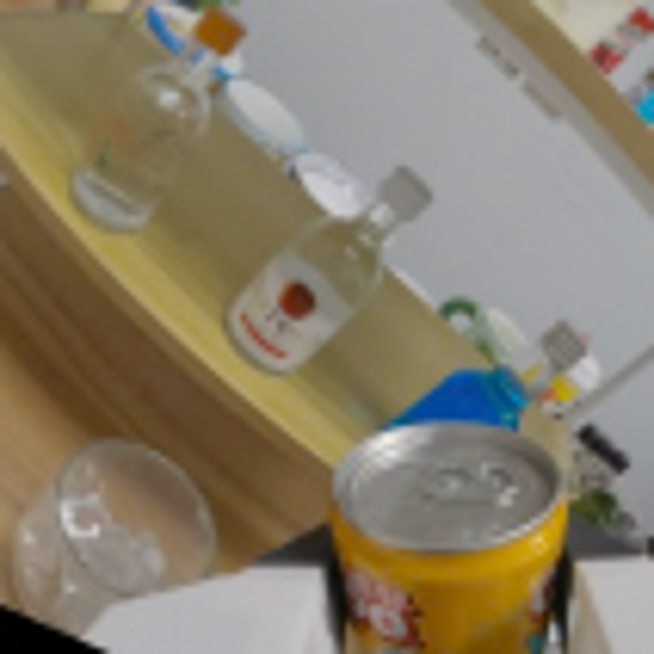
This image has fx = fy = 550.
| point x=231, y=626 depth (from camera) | 81 mm |
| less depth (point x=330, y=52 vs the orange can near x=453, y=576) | the orange can near x=453, y=576 |
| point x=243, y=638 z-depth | 78 mm |
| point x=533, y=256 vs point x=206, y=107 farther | point x=533, y=256 |
